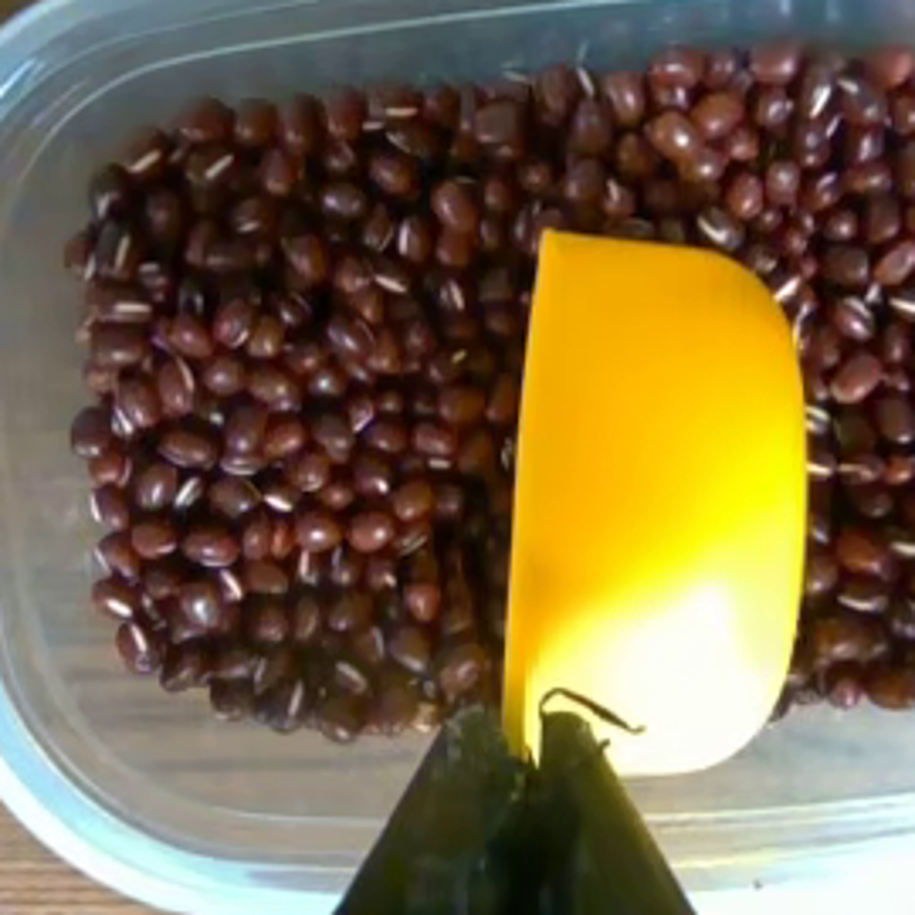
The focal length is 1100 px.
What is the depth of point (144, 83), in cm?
13.6
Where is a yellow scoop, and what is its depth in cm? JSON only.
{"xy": [655, 550], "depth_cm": 10.8}
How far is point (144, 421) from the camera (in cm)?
15.2
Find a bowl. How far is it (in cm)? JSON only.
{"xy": [218, 818], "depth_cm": 21.2}
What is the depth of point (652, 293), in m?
0.12
